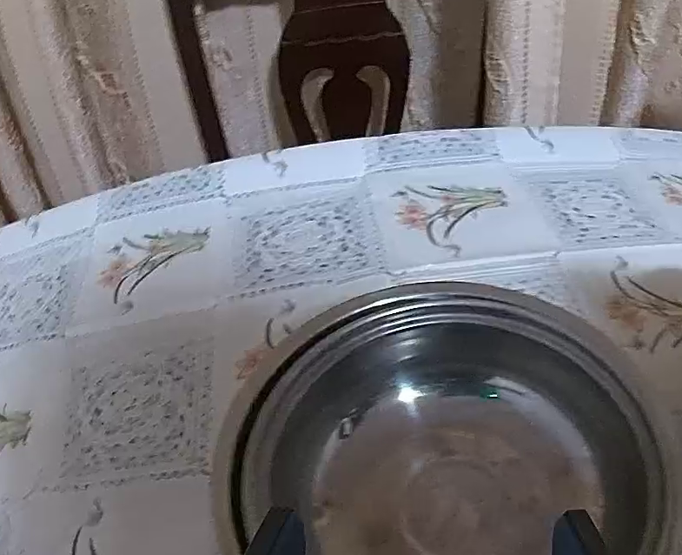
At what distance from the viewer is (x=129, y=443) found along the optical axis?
0.786 feet

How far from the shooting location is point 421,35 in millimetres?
643

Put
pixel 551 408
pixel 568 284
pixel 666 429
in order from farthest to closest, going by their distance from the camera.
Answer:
pixel 568 284, pixel 551 408, pixel 666 429

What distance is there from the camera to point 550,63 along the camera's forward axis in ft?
1.744

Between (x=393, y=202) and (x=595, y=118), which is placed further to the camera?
(x=595, y=118)

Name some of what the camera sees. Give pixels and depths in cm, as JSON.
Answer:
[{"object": "steel bowl", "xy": [450, 485], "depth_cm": 20.1}, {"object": "floral patchwork tablecloth", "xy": [146, 398], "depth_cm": 25.8}]

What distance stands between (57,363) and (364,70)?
488mm

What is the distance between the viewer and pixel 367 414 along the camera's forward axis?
0.675 feet

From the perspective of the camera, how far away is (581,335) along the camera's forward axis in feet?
0.633

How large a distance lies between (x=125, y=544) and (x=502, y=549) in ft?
0.531

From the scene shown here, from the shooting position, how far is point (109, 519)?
21.0 centimetres

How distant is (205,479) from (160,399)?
0.055m

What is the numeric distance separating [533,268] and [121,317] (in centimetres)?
24.7

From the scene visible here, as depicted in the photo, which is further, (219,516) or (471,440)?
(471,440)

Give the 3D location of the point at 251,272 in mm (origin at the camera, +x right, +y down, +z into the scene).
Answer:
(-54, -4, 318)

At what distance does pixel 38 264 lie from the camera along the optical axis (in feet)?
1.173

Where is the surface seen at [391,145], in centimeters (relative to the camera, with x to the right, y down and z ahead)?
(3.5, -9.8, 38.7)

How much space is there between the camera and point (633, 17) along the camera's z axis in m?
0.545
